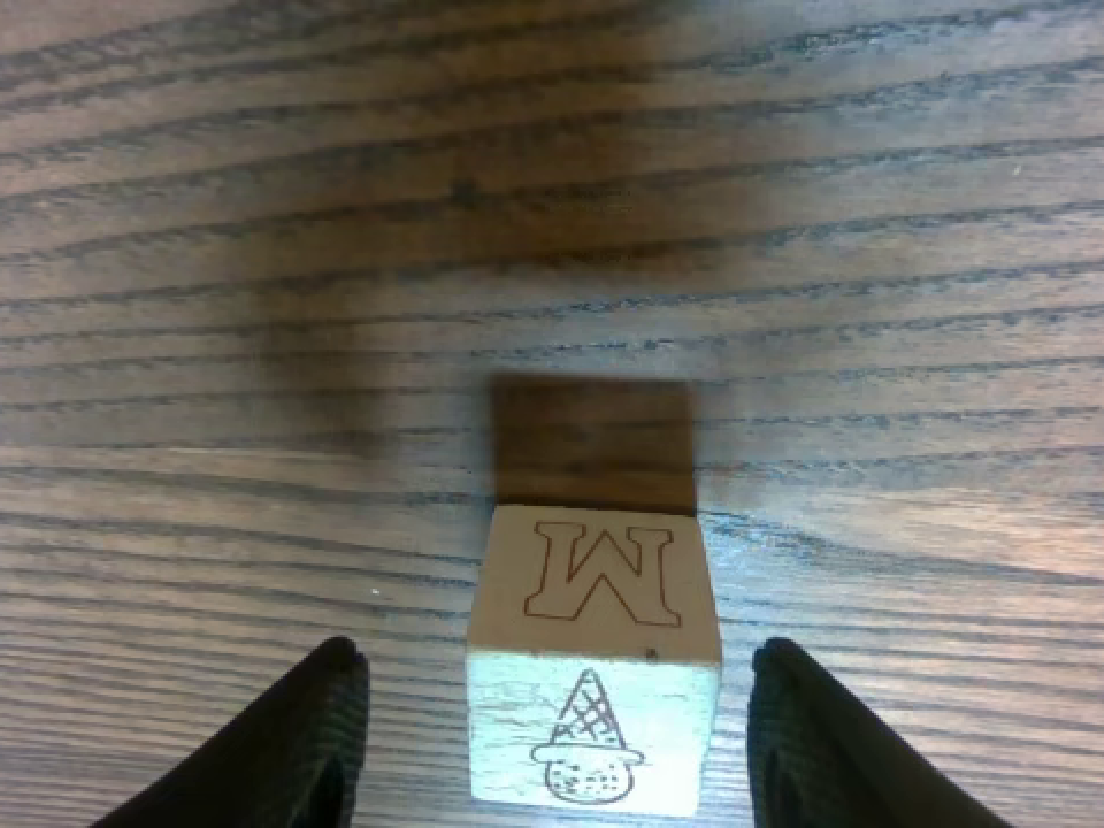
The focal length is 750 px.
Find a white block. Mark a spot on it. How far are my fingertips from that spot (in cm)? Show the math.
Where the fingertips would meet: at (539, 680), depth: about 9.5 cm
White block: at (594, 624), depth: about 9.0 cm
Ahead = object depth - fingertip depth = 9.0 - 9.5 = -0.5 cm
Right of the fingertips: about 0.7 cm
Down from the fingertips: about -0.9 cm
Distance = sqrt(ahead^2 + right^2 + down^2) = sqrt((-0.5)^2 + 0.7^2 + (-0.9)^2) = 1.2 cm
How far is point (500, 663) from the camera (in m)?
0.087
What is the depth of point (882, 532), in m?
0.110
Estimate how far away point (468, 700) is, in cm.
9.1
